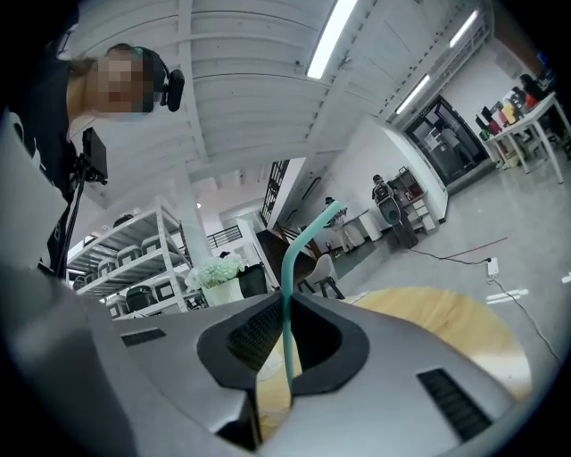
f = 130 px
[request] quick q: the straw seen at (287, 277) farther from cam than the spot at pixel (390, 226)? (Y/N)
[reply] N
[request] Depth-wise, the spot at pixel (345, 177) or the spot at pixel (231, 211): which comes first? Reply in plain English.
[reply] Between the spot at pixel (231, 211) and the spot at pixel (345, 177), the nearer to the camera turns out to be the spot at pixel (345, 177).
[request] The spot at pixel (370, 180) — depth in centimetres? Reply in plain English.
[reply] The camera sees the spot at pixel (370, 180) at a depth of 292 centimetres.
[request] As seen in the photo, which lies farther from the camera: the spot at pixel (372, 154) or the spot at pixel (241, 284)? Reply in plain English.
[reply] Comparing the spot at pixel (372, 154) with the spot at pixel (241, 284), the object at greater depth is the spot at pixel (372, 154).
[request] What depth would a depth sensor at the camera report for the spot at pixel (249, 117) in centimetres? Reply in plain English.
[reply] The camera is separated from the spot at pixel (249, 117) by 167 centimetres.
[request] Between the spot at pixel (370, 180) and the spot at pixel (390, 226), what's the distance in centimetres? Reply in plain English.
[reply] The estimated distance from the spot at pixel (390, 226) to the spot at pixel (370, 180) is 121 centimetres.
